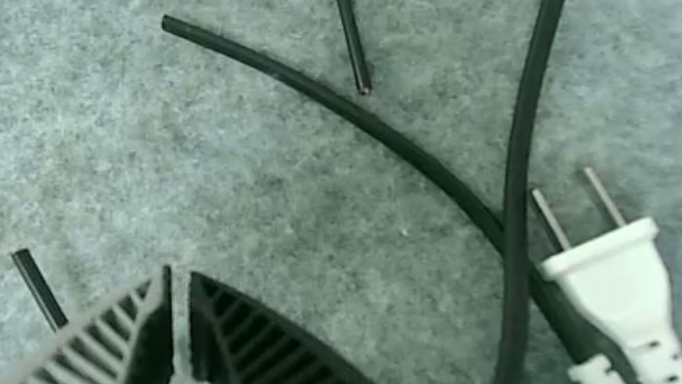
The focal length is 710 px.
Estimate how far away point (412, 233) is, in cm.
15.5
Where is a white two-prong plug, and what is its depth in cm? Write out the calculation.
Location: (614, 278)
Endpoints: (591, 322), (661, 261)
Size in the image = √((661 − 591)² + (322 − 261)²) = 93 px
Physical size ≈ 1.8 cm
Depth = focal length × physical size / size in the image = 710 × 1.8 / 93 = 13.7 cm
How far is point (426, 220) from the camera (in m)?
0.155
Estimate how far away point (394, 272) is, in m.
0.154
